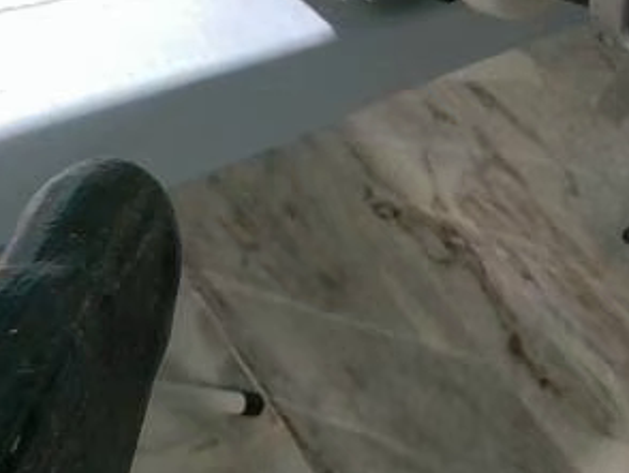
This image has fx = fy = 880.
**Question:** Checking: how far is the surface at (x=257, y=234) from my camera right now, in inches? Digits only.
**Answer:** 41.2

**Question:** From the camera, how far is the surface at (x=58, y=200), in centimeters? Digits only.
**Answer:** 8.9

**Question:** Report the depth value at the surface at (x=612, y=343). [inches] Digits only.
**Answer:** 44.9

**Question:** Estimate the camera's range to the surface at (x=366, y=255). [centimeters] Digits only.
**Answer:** 108.1

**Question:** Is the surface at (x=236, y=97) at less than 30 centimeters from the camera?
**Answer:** Yes

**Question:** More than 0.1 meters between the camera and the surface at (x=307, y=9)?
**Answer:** Yes

